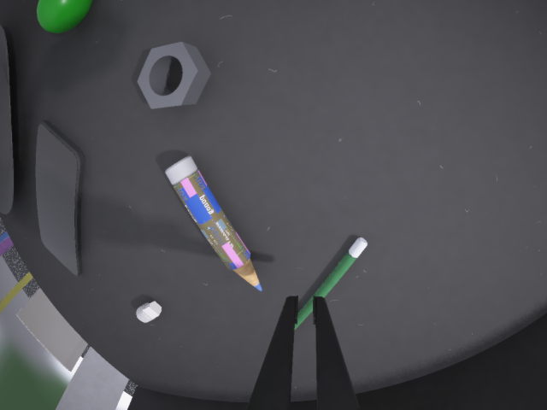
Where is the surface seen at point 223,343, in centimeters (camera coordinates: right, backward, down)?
(-5.4, -21.0, 13.7)

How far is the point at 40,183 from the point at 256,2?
0.775 ft

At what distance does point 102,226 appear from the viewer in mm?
168

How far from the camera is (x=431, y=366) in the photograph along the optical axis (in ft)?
0.675

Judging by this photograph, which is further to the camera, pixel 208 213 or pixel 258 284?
pixel 258 284

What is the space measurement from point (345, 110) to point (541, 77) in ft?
0.510

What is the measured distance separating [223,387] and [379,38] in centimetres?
40.7

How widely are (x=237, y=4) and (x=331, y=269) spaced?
0.556ft

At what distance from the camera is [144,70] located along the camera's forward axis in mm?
98

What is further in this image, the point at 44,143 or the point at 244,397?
the point at 244,397

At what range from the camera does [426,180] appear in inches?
4.67

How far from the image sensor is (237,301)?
0.582 ft

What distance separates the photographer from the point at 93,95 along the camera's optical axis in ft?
0.403

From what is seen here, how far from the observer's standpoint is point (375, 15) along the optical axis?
8.7 cm

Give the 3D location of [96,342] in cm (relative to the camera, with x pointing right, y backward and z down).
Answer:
(-32.4, -29.5, 23.6)

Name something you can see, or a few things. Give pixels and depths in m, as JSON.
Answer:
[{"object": "plug", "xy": [149, 312], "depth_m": 0.186}, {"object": "phone", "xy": [60, 195], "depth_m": 0.153}, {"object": "nut", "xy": [160, 70], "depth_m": 0.106}, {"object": "marker", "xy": [211, 219], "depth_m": 0.130}, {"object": "pen", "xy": [333, 278], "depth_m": 0.147}]

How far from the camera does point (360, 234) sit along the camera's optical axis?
13.9 cm
